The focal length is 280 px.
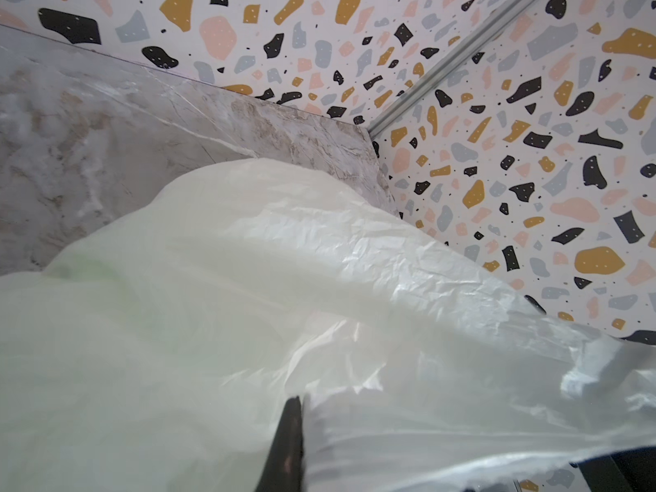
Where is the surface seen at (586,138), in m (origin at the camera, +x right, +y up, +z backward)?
(0.492, 0.191, -0.585)

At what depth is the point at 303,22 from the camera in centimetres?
45.0

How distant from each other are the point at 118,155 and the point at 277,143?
0.263 metres

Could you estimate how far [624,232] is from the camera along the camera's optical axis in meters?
0.570

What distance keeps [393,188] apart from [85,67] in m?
0.702

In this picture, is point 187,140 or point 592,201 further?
point 592,201

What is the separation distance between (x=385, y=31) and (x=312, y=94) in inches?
6.60

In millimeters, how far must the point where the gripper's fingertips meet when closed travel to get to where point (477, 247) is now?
735

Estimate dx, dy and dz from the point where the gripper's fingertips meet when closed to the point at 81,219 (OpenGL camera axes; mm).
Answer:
(-242, 81, -170)

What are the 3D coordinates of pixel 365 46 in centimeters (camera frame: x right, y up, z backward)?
(6.7, 35.2, -54.9)

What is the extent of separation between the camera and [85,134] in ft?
0.952

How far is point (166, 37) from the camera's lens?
0.379 m

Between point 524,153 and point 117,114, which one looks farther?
point 524,153

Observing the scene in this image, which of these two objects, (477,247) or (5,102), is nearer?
(5,102)

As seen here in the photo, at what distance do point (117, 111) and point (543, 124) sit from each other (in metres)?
0.760

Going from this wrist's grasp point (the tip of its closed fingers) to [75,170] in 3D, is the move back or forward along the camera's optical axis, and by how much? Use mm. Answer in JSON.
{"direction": "forward", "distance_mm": 181}

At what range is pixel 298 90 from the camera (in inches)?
22.63

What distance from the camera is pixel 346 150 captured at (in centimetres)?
67.2

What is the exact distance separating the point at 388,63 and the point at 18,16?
0.583 m

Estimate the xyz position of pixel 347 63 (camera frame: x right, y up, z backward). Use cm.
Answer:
(3.6, 33.6, -57.0)

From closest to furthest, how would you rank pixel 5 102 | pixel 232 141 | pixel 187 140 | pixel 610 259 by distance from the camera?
pixel 5 102, pixel 187 140, pixel 232 141, pixel 610 259

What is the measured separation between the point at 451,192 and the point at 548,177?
0.609 feet

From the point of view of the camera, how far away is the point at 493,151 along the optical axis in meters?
0.675

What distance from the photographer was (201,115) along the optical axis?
41.0cm

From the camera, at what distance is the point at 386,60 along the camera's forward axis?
0.610 m

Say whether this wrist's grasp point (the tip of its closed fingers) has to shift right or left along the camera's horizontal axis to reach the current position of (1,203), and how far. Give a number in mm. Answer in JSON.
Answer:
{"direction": "left", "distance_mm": 283}

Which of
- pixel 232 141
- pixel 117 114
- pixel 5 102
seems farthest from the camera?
pixel 232 141
